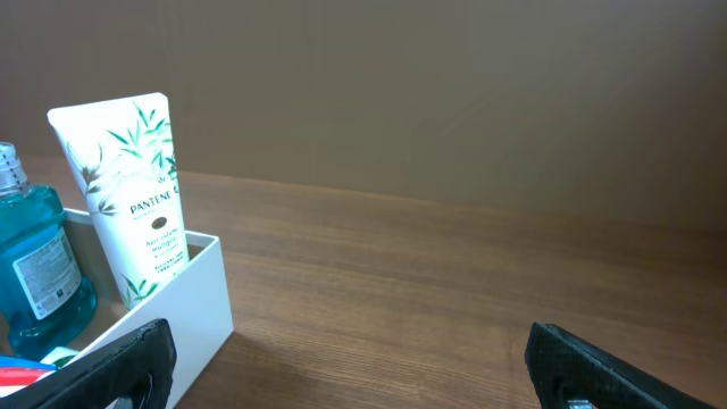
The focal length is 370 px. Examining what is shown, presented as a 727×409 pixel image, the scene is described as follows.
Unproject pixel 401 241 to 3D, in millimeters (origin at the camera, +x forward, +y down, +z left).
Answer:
(498, 51, -56)

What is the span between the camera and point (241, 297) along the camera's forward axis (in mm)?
385

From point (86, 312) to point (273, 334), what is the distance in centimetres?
17.0

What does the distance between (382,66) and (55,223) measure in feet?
1.409

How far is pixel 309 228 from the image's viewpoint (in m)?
0.518

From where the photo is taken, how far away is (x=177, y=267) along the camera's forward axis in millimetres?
280

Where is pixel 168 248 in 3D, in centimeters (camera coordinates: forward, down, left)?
(27.0, 3.3, 14.1)

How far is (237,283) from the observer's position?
406 mm

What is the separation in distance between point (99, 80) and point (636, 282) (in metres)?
0.881

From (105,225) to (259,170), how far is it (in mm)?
434

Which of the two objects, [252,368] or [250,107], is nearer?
[252,368]

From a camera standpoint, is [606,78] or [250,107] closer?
[606,78]

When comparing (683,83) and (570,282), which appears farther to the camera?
(683,83)

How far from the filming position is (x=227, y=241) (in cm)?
48.2

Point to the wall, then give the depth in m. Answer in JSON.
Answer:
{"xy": [170, 307], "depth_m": 0.248}

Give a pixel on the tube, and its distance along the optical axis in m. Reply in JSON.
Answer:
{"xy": [130, 194], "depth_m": 0.239}

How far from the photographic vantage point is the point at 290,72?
57.2 centimetres

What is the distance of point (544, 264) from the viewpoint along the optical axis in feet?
1.510

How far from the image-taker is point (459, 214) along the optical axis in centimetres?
57.5
